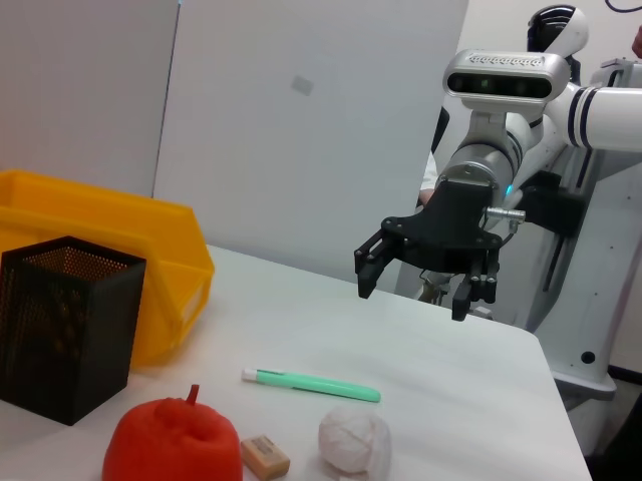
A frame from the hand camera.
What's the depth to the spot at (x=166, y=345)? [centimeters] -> 52.3 centimeters
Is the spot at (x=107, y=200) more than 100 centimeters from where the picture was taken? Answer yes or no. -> No
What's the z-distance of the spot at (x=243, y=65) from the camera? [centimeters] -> 88.9 centimeters
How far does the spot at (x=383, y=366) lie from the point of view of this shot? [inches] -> 25.2 inches
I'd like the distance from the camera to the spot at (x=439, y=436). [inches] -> 20.7 inches
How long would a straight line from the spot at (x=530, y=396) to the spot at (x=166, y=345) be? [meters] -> 0.380 meters
